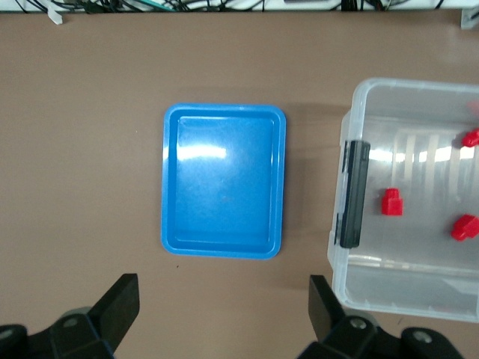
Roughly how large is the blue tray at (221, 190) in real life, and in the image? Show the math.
Real span ≈ 32.9 cm
Edges: (219, 255), (225, 104)
Apparent span = √((225 - 219)² + (255 - 104)²) = 151 px
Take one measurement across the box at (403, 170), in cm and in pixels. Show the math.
Real span ≈ 38.4 cm
Edges: (403, 80), (403, 313)
Apparent span = 313 - 80 = 233 px
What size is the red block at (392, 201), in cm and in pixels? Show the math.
Real span ≈ 5.7 cm
Edges: (392, 188), (392, 215)
Apparent span = 215 - 188 = 27 px
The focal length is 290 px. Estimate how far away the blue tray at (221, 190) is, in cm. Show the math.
Distance = focal length × real span / apparent span = 290 × 32.9 / 151 = 63.2 cm
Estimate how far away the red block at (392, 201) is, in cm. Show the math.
Distance = focal length × real span / apparent span = 290 × 5.7 / 27 = 61.2 cm
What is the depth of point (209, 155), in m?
0.66
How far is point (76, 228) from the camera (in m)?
0.68
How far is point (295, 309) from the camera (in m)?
0.66
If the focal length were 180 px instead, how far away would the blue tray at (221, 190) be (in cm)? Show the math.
Distance = focal length × real span / apparent span = 180 × 32.9 / 151 = 39.2 cm
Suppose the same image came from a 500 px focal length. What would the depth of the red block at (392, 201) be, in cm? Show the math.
Distance = focal length × real span / apparent span = 500 × 5.7 / 27 = 105.6 cm
